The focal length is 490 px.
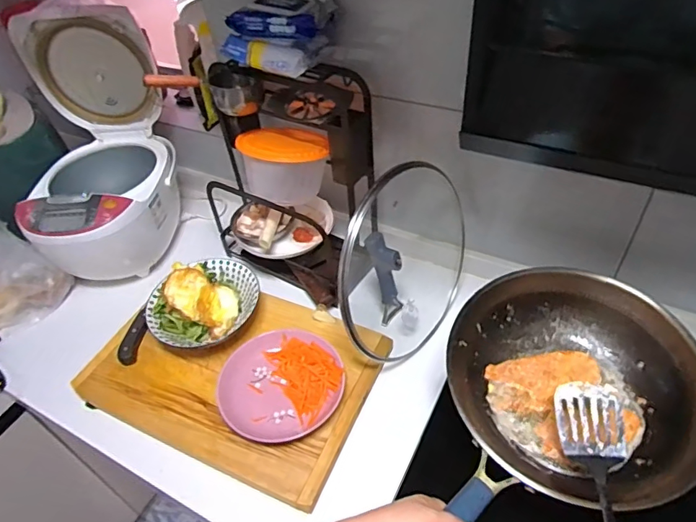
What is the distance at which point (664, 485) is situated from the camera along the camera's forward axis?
57.5 cm

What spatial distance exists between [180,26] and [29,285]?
622mm

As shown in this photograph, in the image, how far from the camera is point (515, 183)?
3.663 feet

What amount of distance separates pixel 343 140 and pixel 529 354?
0.45 m

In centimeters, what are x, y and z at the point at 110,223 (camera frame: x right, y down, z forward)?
(-44.3, -7.0, 91.9)

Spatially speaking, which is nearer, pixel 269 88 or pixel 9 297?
pixel 269 88

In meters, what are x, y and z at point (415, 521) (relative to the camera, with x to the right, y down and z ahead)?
(0.067, 0.257, 0.489)

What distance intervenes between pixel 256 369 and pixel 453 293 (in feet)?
1.29

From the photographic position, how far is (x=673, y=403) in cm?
65.9

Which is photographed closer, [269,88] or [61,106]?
[269,88]

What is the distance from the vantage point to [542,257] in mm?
1128

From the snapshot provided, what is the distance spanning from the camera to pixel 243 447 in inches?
29.69

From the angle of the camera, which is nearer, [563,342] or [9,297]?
[563,342]

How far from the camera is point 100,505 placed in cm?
140.8

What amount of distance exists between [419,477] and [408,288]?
356 millimetres

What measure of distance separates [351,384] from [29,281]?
70.1 cm

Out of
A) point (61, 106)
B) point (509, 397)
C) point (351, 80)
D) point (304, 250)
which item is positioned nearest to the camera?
point (509, 397)

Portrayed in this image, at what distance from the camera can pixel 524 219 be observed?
1.13 m

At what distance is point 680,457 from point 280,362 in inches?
22.79

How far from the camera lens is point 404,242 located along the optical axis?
42.54 inches

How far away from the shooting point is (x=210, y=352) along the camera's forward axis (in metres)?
0.91

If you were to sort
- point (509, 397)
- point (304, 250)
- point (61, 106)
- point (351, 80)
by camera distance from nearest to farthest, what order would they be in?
point (509, 397) → point (351, 80) → point (304, 250) → point (61, 106)

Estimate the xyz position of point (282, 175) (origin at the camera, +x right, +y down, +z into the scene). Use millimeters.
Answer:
(-116, -153, 881)
